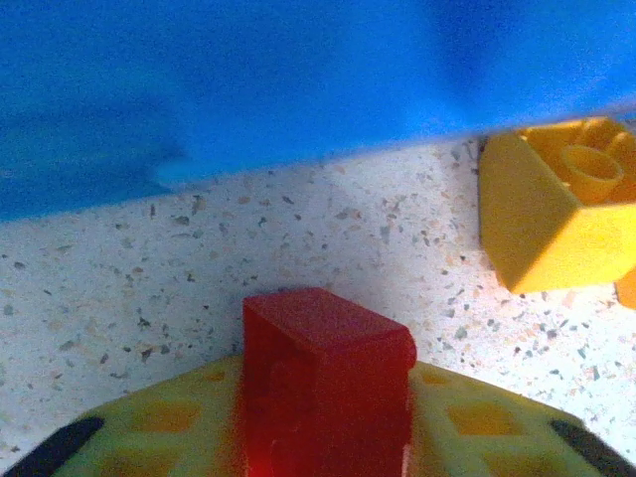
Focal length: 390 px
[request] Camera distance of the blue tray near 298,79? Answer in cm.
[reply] 8.6 centimetres
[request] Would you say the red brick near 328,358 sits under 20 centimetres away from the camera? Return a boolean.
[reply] true
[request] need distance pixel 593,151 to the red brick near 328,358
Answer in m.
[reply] 0.075 metres
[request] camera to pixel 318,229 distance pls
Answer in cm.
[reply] 9.3 centimetres
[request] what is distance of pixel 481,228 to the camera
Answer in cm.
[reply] 10.1 centimetres
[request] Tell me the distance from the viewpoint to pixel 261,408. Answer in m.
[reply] 0.080 metres
